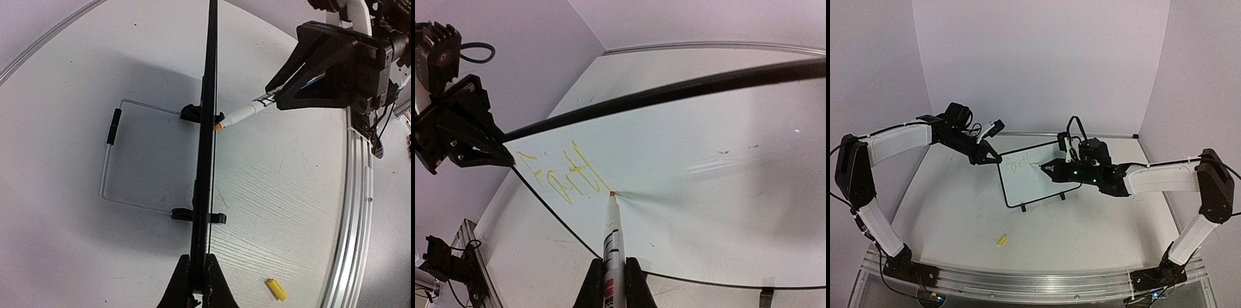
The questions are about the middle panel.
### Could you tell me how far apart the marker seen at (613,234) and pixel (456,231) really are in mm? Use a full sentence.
As the crow flies, the marker seen at (613,234) to pixel (456,231) is 702 mm.

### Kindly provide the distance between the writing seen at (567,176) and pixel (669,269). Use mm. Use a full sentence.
The distance separating the writing seen at (567,176) and pixel (669,269) is roughly 144 mm.

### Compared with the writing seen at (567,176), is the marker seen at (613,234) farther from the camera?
no

